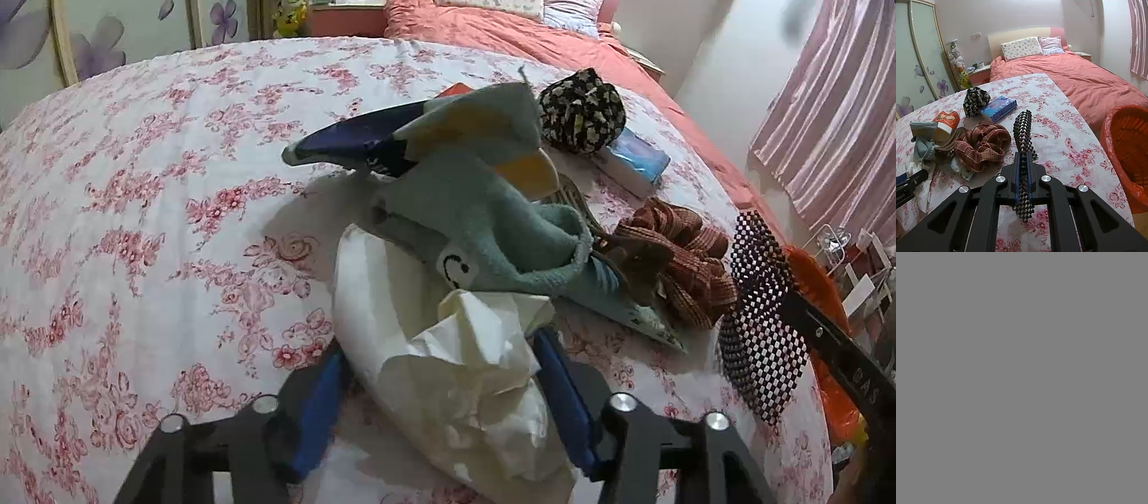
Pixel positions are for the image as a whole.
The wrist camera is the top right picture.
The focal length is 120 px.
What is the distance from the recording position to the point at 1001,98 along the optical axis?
0.277m

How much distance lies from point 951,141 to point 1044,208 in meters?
0.198

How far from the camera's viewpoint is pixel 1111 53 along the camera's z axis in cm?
176.2

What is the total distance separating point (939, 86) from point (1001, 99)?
71.48 inches

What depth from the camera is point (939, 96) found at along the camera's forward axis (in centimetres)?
144.9

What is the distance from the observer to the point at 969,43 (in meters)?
1.661

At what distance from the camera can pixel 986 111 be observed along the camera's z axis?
244mm

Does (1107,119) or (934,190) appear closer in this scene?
(934,190)

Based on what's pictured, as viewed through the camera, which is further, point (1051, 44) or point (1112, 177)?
point (1051, 44)

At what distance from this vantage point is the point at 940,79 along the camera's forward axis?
1532mm

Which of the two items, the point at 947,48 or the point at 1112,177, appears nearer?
the point at 1112,177

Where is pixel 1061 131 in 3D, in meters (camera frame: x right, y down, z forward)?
(0.068, 0.009, 0.200)

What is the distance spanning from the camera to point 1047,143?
0.186m

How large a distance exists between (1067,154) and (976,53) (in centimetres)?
235.9

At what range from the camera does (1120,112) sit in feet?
0.758

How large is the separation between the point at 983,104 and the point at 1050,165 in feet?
0.619

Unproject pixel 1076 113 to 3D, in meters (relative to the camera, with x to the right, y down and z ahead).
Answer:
(0.111, -0.027, 0.228)
